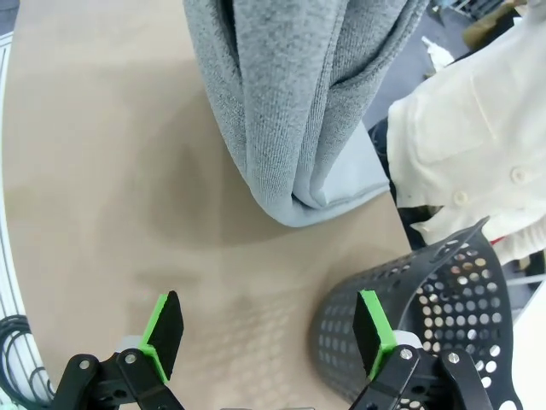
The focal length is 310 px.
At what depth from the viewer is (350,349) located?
11.81 inches

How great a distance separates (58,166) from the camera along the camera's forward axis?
13.49 inches

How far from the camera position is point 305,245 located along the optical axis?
1.464ft

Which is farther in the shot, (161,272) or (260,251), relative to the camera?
(260,251)

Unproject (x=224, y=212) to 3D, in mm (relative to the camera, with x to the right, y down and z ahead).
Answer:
(-65, -2, 414)

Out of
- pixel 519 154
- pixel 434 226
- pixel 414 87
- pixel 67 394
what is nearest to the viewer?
pixel 67 394

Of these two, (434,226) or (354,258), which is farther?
(434,226)

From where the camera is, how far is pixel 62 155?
1.139 ft

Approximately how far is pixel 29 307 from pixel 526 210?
745 millimetres

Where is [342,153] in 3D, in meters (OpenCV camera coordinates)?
(0.117, -0.102, 0.505)

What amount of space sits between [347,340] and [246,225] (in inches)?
7.93

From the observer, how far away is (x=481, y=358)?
33.6 centimetres

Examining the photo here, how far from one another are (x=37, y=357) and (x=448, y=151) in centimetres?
77.6

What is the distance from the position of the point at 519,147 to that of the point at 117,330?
0.60 m

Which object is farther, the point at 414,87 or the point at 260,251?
the point at 414,87

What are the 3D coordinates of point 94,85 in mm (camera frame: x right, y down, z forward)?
(-266, -191, 381)

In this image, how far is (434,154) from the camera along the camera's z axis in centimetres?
47.5

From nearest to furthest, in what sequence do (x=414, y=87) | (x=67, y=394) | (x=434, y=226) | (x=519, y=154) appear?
(x=67, y=394) < (x=519, y=154) < (x=434, y=226) < (x=414, y=87)

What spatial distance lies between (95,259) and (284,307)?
0.26 m

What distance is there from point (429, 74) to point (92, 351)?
2.74 meters

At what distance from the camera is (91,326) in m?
0.32

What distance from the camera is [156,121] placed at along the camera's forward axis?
0.41 metres

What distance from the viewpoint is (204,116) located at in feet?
1.43
